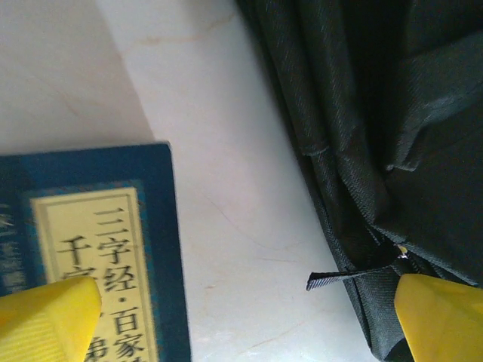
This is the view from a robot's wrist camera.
Operator: Looking down the gripper's axis, how far ahead of the tips is the thin blue book, in cm?
Robot: 1.4
Operator: Looking down the gripper's axis, how far ahead of the tips is the yellow label, in cm?
Robot: 1.2
Operator: Looking down the gripper's axis, how far ahead of the tips is the black backpack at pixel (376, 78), in cm?
Robot: 4.7
Operator: is it lined up with the yellow label within 4 cm or not
Write 1 for yes and 0 for no.
Robot: 0
Operator: So is the thin blue book left of the fingers, or right of them?
Robot: left
